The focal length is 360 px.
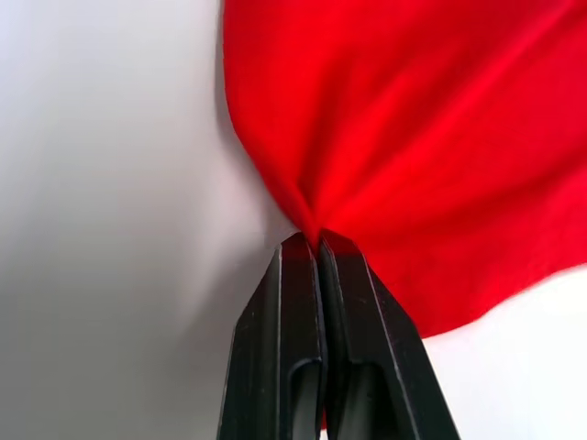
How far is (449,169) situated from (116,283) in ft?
0.33

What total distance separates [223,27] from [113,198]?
0.192ft

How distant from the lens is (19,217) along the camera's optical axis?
0.09m

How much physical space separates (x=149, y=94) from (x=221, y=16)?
0.107ft

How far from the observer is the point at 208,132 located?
4.00 inches

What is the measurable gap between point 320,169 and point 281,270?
1.37 inches

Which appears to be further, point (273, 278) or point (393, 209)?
point (393, 209)

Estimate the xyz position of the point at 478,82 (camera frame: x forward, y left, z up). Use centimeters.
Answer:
(11.6, -5.9, 4.4)

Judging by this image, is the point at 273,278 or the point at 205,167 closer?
the point at 273,278

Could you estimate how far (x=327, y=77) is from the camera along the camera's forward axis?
0.10m

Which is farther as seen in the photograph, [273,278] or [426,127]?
[426,127]

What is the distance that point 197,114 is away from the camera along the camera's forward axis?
0.10 m

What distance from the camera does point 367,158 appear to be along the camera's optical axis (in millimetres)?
101

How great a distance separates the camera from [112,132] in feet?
0.32

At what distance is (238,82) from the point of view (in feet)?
0.32

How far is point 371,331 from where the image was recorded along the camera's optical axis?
6.0 cm

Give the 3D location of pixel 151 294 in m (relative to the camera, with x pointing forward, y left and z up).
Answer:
(0.091, 0.036, -0.020)

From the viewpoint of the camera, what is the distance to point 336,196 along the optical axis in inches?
3.78

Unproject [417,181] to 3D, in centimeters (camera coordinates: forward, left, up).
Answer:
(10.9, -3.7, 1.1)

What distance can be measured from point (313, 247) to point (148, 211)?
4.5 centimetres
